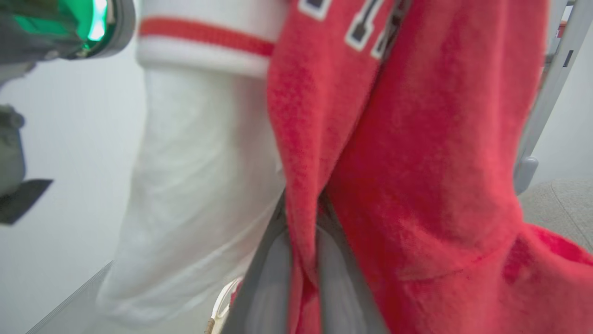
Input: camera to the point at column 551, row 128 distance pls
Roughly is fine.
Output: 0.51 metres.
